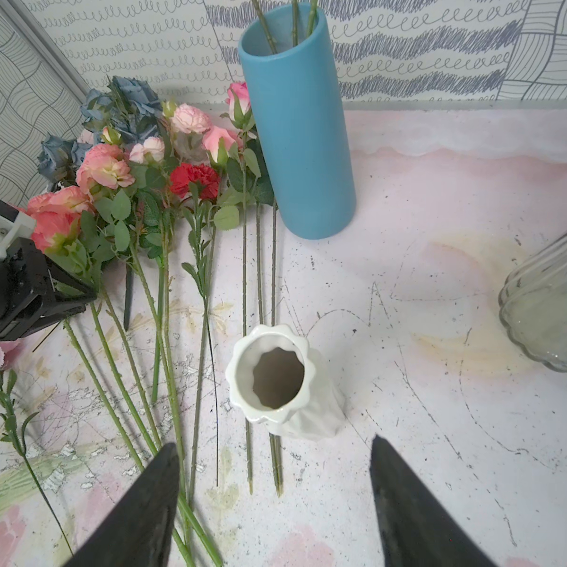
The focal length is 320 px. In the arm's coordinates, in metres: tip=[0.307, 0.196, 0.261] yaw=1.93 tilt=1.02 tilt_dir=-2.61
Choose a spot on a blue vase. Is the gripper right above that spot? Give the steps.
Blue vase: pixel (292, 79)
Spot straight below the gripper: (339, 472)
Gap right in the image ≈ 0.004 m
Gap up in the image ≈ 0.242 m
Image right, in the arm's axes = (cos(yaw), sin(yaw)) = (cos(1.93), sin(1.93)) = (-0.352, 0.936)
Image up, in the arm's axes = (-sin(yaw), cos(yaw)) = (-0.936, -0.352)
Move = gap right × image right + gap up × image up = 0.004 × (-0.352, 0.936) + 0.242 × (-0.936, -0.352) = (-0.228, -0.081) m
Goal = tip + move = (0.307, 0.196) + (-0.228, -0.081) = (0.079, 0.115) m
Distance to move = √((-0.228)² + (-0.081)²) = 0.242 m
Lined up (within 0.02 m)? 0.242 ≥ 0.02, so no
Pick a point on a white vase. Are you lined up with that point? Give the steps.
White vase: pixel (263, 371)
Spot straight below the gripper: (339, 472)
Gap right in the image ≈ -0.029 m
Gap up in the image ≈ 0.048 m
Image right, in the arm's axes = (cos(yaw), sin(yaw)) = (cos(1.93), sin(1.93)) = (-0.352, 0.936)
Image up, in the arm's axes = (-sin(yaw), cos(yaw)) = (-0.936, -0.352)
Move = gap right × image right + gap up × image up = -0.029 × (-0.352, 0.936) + 0.048 × (-0.936, -0.352) = (-0.035, -0.044) m
Goal = tip + move = (0.307, 0.196) + (-0.035, -0.044) = (0.272, 0.152) m
Distance to move = √((-0.035)² + (-0.044)²) = 0.056 m
Lined up (within 0.02 m)? 0.056 ≥ 0.02, so no
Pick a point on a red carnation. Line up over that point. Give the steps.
Red carnation: pixel (201, 174)
Spot straight below the gripper: (339, 472)
Gap right in the image ≈ -0.151 m
Gap up in the image ≈ 0.331 m
Image right, in the arm's axes = (cos(yaw), sin(yaw)) = (cos(1.93), sin(1.93)) = (-0.352, 0.936)
Image up, in the arm's axes = (-sin(yaw), cos(yaw)) = (-0.936, -0.352)
Move = gap right × image right + gap up × image up = -0.151 × (-0.352, 0.936) + 0.331 × (-0.936, -0.352) = (-0.257, -0.258) m
Goal = tip + move = (0.307, 0.196) + (-0.257, -0.258) = (0.050, -0.062) m
Distance to move = √((-0.257)² + (-0.258)²) = 0.364 m
Lined up before moving (within 0.02 m)? 0.364 ≥ 0.02, so no
